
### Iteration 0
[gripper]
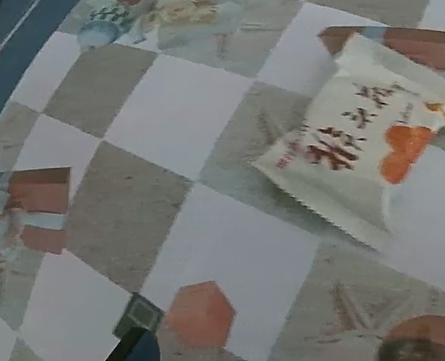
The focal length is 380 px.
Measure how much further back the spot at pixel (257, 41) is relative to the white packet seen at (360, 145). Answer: 6 cm.
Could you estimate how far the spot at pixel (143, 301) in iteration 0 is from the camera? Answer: 17 cm.
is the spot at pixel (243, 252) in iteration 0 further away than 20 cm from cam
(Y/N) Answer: N.

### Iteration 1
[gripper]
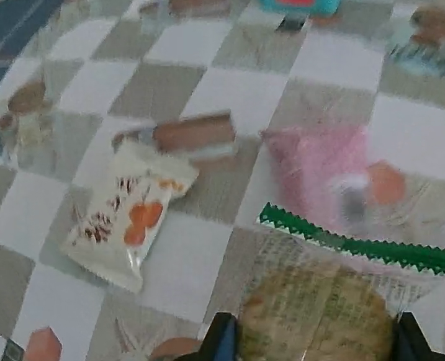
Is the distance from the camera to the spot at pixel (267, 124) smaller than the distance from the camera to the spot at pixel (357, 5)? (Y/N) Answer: Y.
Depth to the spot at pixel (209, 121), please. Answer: 27 cm.
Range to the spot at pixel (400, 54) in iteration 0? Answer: 18 cm.
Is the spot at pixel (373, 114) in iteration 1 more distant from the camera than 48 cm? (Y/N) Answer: N.
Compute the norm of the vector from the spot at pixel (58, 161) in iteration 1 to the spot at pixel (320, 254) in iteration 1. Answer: 24 cm.
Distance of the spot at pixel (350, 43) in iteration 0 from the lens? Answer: 17 cm.
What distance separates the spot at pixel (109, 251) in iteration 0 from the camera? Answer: 18 cm.
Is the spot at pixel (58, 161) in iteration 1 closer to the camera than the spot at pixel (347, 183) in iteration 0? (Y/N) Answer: N.
